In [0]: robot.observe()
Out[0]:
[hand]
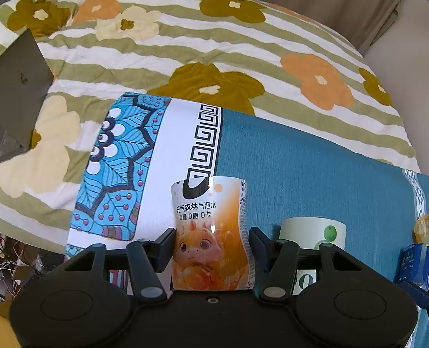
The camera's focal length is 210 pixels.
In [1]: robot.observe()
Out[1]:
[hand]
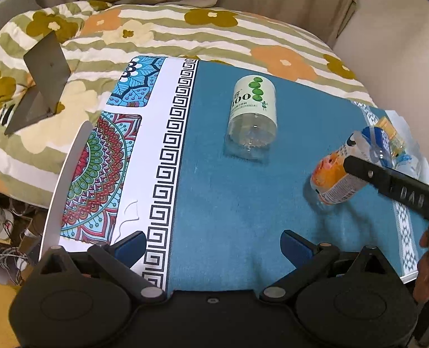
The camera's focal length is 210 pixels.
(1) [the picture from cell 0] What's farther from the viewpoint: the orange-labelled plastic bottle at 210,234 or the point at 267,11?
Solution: the point at 267,11
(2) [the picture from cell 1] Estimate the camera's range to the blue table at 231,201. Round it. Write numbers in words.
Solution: twenty-four centimetres
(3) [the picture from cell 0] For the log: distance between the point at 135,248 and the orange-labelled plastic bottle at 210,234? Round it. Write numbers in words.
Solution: five centimetres
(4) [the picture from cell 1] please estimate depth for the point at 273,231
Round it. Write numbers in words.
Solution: twenty-three centimetres
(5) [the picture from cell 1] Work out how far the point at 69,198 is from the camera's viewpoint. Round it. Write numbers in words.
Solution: nineteen centimetres
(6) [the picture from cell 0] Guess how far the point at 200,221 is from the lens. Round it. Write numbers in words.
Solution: thirteen centimetres
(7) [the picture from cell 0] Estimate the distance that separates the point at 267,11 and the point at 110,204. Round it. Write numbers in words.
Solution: ninety-three centimetres
